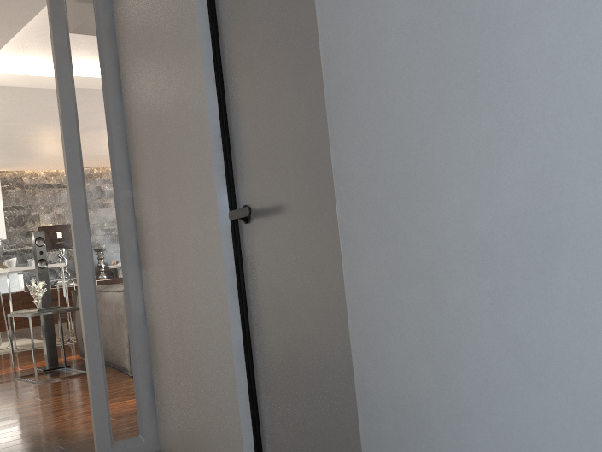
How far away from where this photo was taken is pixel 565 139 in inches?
34.3

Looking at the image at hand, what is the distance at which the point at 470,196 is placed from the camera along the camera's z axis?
1035mm

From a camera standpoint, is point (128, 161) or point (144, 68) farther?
point (128, 161)

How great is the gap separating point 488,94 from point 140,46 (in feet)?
7.81

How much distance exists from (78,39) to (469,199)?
2.76m

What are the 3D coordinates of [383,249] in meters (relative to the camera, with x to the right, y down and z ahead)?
(0.14, 0.04, 1.24)

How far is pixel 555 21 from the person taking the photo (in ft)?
2.87

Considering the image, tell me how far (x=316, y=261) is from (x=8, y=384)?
16.5 feet

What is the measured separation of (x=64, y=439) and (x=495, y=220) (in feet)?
11.2

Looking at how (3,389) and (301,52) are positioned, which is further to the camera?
(3,389)

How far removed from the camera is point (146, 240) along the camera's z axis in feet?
10.8

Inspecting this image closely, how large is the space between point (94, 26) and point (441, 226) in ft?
9.01

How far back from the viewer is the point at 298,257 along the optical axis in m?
2.08

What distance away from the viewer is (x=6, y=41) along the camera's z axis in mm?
5418

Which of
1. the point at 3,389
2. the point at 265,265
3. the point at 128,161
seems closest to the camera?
the point at 265,265

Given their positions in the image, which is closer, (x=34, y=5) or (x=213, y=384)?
(x=213, y=384)

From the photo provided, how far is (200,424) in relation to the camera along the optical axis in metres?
2.83

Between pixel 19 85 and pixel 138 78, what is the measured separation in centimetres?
398

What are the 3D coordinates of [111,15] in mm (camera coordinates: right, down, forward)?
(-848, -943, 3479)

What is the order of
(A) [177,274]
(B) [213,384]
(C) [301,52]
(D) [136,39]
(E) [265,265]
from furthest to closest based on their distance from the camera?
(D) [136,39] > (A) [177,274] > (B) [213,384] > (E) [265,265] > (C) [301,52]

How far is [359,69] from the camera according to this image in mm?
1271

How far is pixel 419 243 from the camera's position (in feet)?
3.78

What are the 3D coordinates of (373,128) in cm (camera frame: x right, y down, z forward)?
(12, -16, 124)
